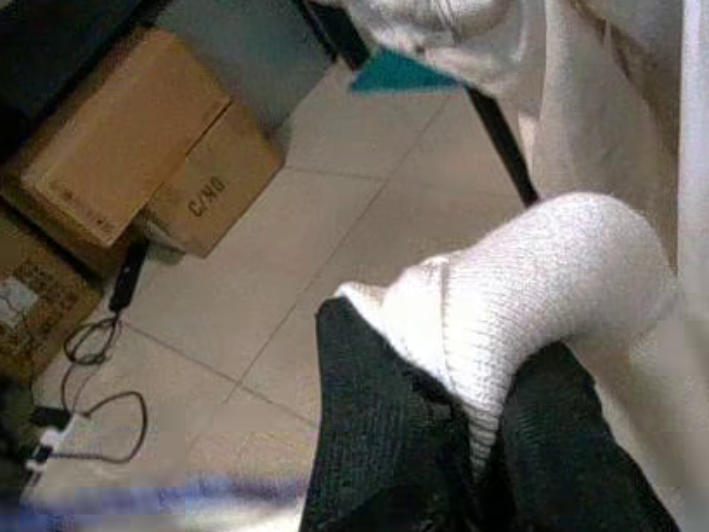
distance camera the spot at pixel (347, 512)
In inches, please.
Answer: Looks like 2.4 inches.
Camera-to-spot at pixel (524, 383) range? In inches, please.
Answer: Its depth is about 2.8 inches.
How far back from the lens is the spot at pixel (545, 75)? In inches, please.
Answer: 16.0 inches from the camera.
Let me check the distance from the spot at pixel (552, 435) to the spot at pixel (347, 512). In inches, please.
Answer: Looks like 0.8 inches.
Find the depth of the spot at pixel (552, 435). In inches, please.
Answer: Roughly 2.5 inches from the viewpoint.
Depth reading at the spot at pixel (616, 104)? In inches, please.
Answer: Around 16.6 inches.
